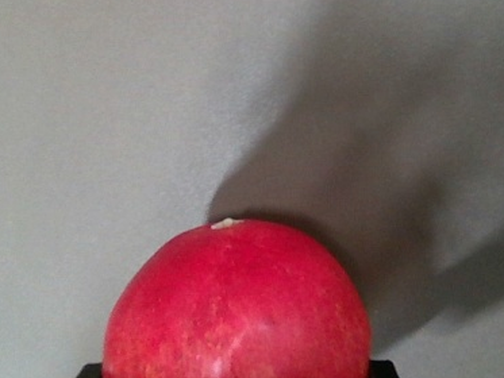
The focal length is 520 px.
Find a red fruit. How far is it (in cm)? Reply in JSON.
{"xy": [237, 346], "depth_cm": 12.1}
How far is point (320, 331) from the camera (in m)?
0.128
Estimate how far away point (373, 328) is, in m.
0.161
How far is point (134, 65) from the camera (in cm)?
15.3
